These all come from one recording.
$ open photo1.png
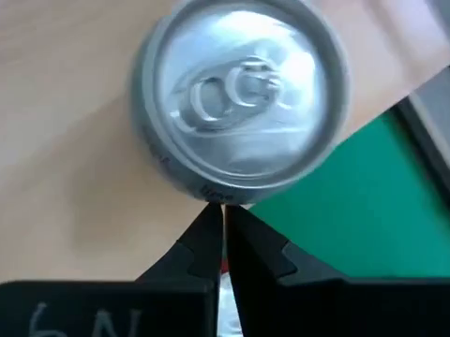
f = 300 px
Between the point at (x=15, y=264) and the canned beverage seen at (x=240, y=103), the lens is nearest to the canned beverage seen at (x=240, y=103).
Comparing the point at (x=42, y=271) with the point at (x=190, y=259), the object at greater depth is the point at (x=42, y=271).
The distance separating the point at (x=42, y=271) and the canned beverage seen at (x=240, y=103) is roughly 0.17m.
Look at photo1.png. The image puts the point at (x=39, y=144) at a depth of 0.18m.
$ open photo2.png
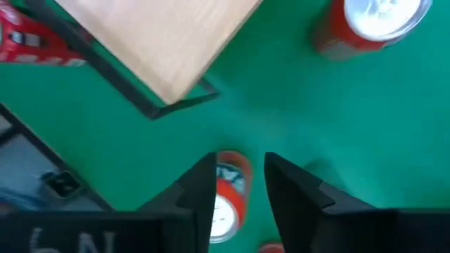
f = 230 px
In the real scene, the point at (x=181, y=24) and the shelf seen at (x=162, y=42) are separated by 0.02m, point to point.
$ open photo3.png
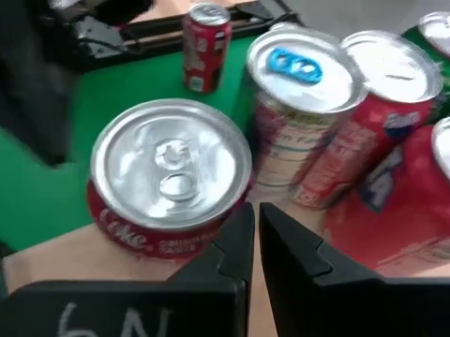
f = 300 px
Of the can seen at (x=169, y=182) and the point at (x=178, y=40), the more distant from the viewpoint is the point at (x=178, y=40).
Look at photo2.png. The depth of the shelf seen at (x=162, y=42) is 0.17m.
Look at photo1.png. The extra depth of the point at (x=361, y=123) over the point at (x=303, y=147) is 0.14m.
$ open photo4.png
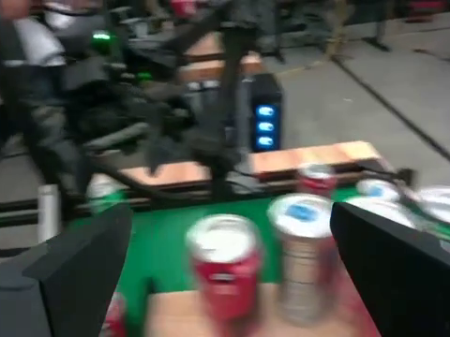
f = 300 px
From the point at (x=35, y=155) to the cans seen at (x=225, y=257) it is 0.53m.
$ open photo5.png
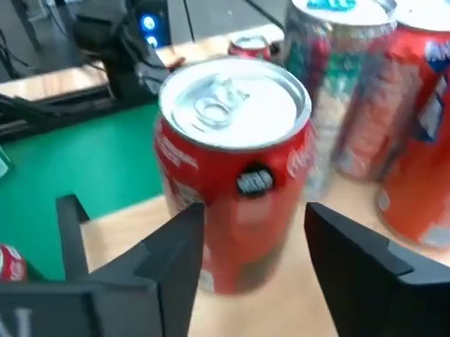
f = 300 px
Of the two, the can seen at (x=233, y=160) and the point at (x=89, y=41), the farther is the point at (x=89, y=41).
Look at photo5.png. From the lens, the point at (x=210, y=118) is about 0.10m away.
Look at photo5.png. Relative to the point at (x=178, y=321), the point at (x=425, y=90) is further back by 0.10m.
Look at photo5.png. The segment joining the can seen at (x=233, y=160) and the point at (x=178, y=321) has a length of 0.05m.
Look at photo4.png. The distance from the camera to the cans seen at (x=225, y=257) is 0.24m.
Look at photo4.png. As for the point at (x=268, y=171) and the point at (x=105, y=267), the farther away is the point at (x=268, y=171).
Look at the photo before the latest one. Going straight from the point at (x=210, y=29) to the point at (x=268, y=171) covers 0.37m.
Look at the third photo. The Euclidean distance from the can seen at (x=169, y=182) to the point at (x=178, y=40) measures 0.48m.
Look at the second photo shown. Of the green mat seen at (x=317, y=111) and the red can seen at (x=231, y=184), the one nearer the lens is the red can.
